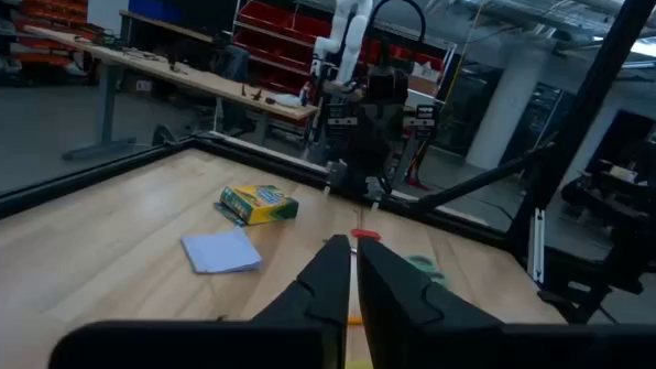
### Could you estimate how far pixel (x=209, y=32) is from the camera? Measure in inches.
About 142.4 in from the camera.

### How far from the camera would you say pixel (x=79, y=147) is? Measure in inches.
Depth: 101.4 in.

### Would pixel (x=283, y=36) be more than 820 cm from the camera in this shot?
No

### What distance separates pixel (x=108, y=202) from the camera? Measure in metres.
It's 0.453 m away.

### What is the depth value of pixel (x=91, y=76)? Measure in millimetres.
Looks like 3965 mm.

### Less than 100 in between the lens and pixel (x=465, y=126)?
No

